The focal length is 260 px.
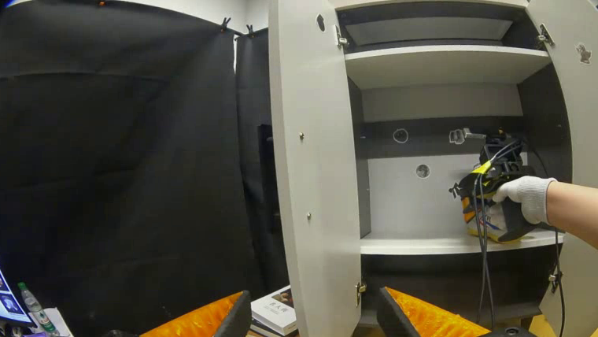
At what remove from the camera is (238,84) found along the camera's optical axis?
46.04 inches

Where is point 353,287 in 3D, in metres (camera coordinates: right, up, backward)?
(0.107, -0.269, -0.442)

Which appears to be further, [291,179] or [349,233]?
[349,233]

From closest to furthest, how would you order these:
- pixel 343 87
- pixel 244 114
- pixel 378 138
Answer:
pixel 343 87, pixel 378 138, pixel 244 114

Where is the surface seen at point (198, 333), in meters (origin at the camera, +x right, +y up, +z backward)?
(-0.049, -0.085, -0.086)

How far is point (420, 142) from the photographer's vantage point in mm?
663

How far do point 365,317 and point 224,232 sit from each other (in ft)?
2.36

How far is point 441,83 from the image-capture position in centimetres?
60.8

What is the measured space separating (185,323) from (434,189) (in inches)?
28.34

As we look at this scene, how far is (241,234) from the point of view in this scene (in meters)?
1.09

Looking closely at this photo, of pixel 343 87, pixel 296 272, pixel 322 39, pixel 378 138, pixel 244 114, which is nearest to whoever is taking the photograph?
pixel 296 272

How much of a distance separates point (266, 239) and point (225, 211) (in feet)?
0.88

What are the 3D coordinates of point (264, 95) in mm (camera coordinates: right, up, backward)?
(-167, 395, -1149)

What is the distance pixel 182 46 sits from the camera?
862 mm

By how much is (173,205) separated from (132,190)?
175 mm

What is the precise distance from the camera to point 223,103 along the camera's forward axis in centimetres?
106.7

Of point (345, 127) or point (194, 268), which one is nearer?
point (345, 127)

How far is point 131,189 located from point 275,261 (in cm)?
77.2

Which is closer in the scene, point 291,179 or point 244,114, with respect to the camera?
point 291,179

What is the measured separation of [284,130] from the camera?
0.806 ft

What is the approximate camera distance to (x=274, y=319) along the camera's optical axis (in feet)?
1.75

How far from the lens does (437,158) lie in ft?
2.11

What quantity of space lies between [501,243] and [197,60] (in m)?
1.23
